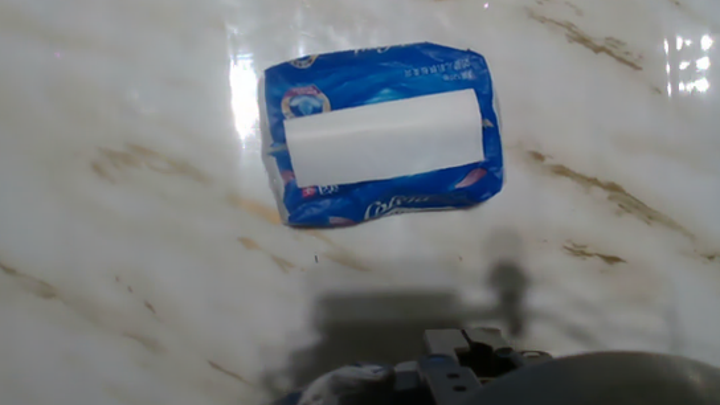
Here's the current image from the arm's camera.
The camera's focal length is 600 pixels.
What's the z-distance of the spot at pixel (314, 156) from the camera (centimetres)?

35.4 cm

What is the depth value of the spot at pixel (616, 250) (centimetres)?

42.2 cm

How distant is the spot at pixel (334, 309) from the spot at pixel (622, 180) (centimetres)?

22.0 cm

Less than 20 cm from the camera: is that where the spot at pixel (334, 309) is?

no

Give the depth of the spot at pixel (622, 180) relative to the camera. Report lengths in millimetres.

422 mm

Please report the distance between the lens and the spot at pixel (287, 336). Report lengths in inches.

15.9 in

